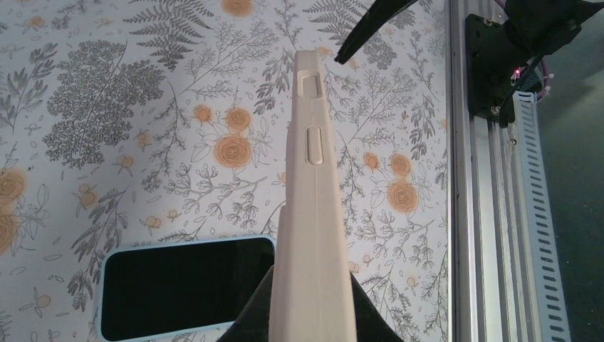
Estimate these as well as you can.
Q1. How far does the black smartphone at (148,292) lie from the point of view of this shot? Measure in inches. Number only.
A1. 10.2

